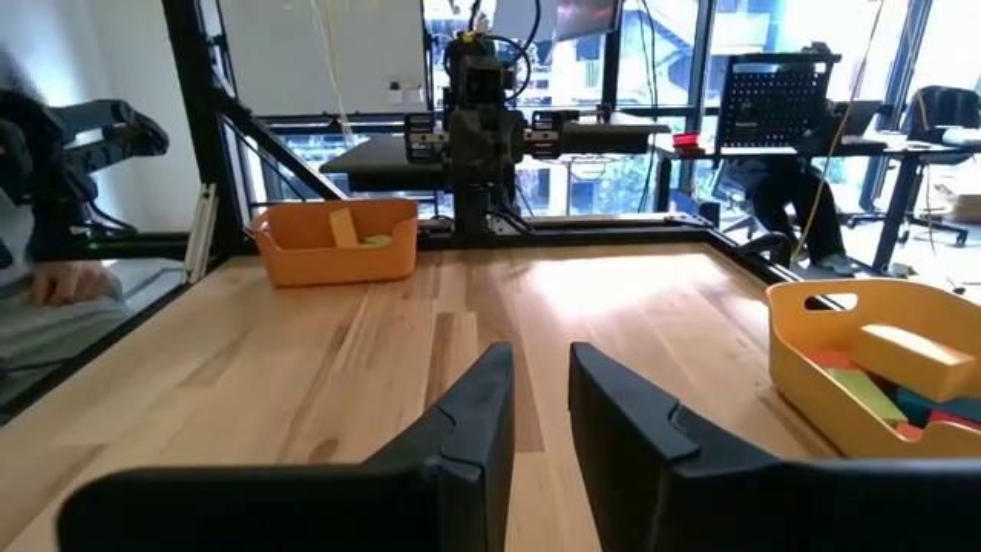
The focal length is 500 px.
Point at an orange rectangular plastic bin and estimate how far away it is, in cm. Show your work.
Pixel: (304, 261)
Endpoints: (257, 247), (416, 237)
Apparent span = sqrt((416 - 257)^2 + (247 - 237)^2) = 159 px
Real span: about 18.7 cm
Distance from the camera = focal length * real span / apparent span = 500 * 18.7 / 159 = 58.8 cm
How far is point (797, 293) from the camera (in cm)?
40.5
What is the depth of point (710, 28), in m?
3.53
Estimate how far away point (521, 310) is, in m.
0.55
